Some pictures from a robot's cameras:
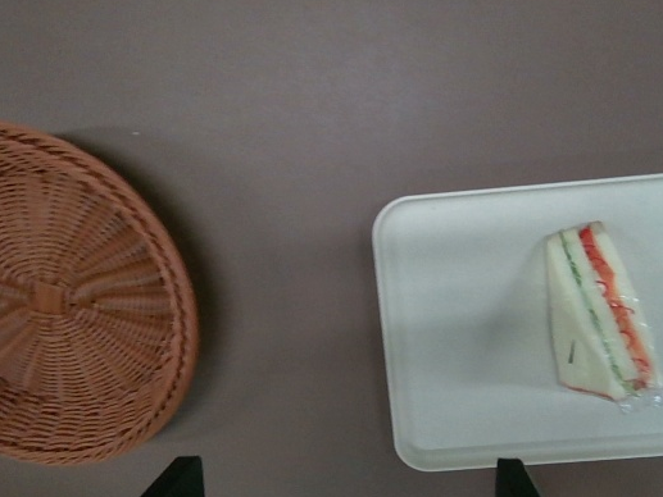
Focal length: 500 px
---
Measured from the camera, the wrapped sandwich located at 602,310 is 37.2 centimetres away.
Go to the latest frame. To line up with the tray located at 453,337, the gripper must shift right.
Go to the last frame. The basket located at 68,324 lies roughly 40.3 centimetres from the fingertips.
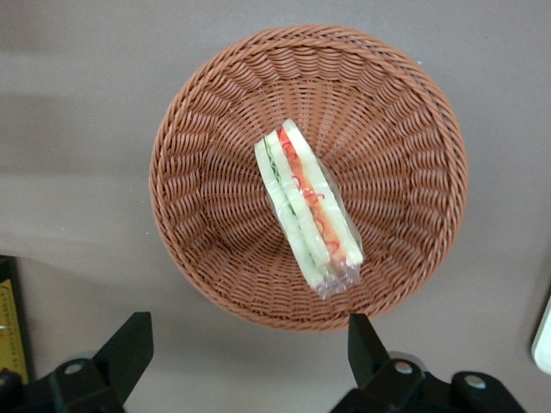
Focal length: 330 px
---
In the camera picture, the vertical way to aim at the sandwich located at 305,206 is up.
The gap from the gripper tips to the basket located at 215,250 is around 21.4 centimetres.
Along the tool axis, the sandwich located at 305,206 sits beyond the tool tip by 11.5 centimetres.
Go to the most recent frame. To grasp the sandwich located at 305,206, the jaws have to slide right.
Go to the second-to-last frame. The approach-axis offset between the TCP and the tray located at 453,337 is 28.8 centimetres.
